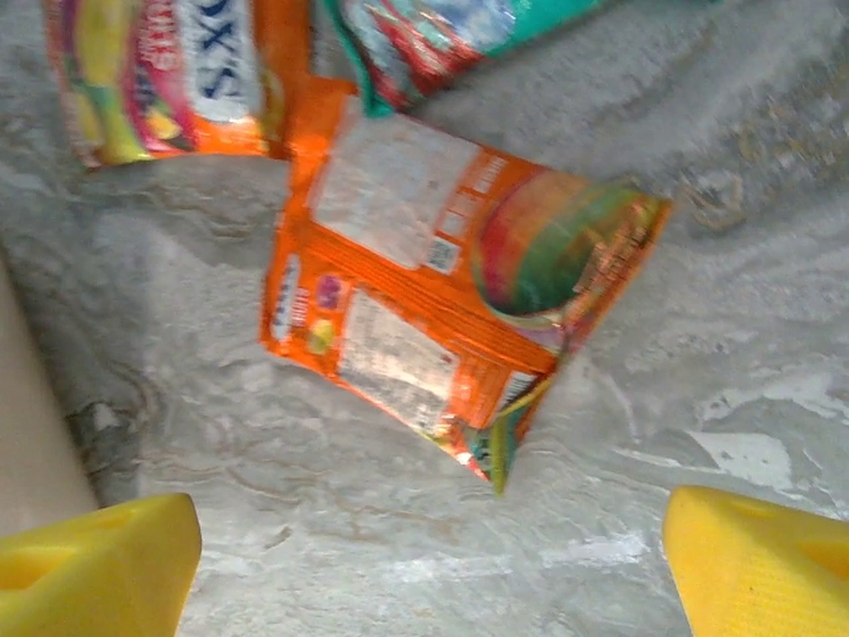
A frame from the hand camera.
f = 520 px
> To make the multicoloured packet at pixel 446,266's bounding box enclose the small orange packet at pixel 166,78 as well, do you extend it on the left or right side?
left
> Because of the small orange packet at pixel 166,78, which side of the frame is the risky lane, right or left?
left
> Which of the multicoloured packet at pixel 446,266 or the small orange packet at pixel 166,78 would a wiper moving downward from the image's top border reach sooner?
the small orange packet
